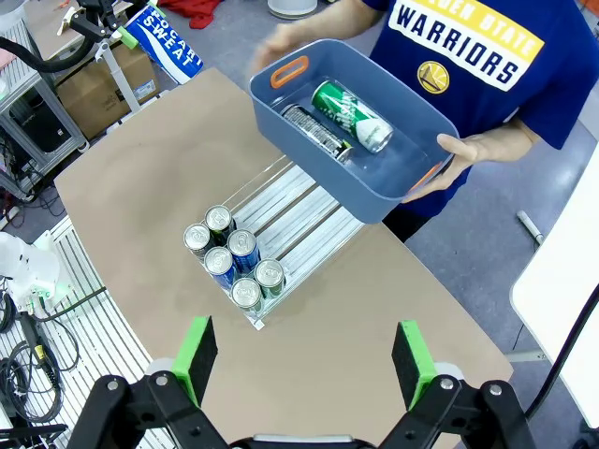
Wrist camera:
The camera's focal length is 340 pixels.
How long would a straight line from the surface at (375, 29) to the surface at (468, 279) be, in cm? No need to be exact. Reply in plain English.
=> The distance of the surface at (375, 29) from the surface at (468, 279) is about 197 centimeters.
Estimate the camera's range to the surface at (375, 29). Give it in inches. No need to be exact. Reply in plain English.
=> Looking through the camera, the surface at (375, 29) is about 89 inches away.
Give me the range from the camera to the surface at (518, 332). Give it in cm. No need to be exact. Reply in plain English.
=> The surface at (518, 332) appears at a camera distance of 158 centimeters.
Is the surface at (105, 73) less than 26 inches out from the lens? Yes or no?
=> no
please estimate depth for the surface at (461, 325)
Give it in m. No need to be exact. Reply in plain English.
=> The range from the camera to the surface at (461, 325) is 0.70 meters.
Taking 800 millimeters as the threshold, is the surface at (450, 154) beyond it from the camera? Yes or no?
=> no
